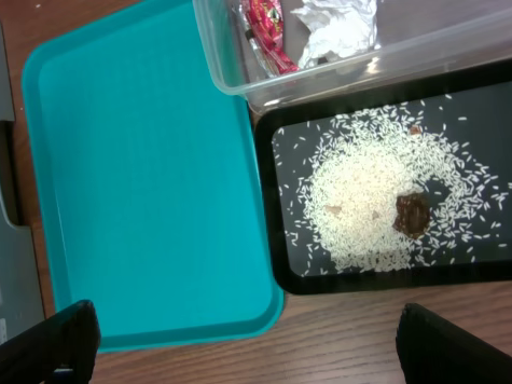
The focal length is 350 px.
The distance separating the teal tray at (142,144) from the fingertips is 37.9 cm.
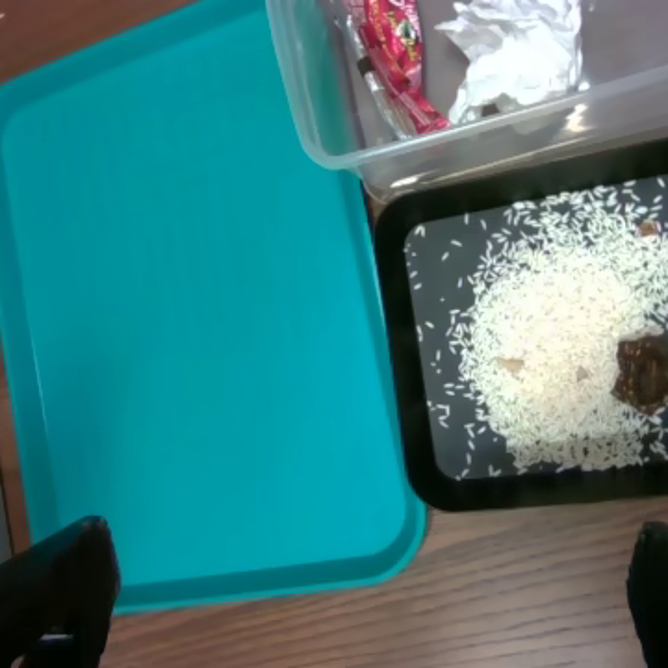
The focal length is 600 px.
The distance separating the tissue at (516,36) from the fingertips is 31.4 cm.
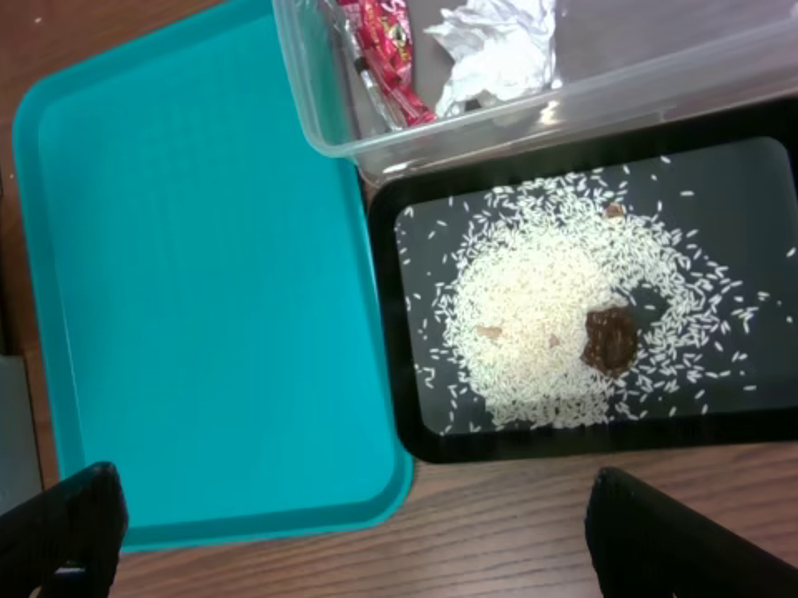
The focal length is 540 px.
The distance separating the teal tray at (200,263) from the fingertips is 37.0 cm.
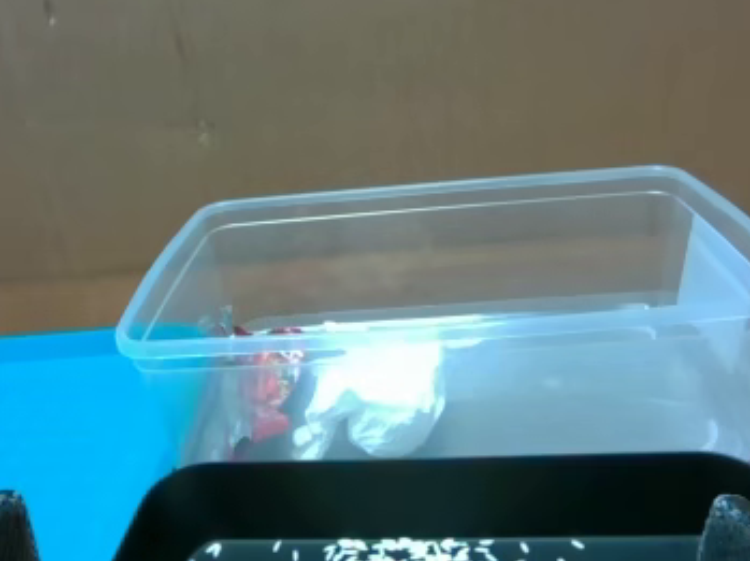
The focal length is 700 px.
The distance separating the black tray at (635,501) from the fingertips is 24.9 cm.
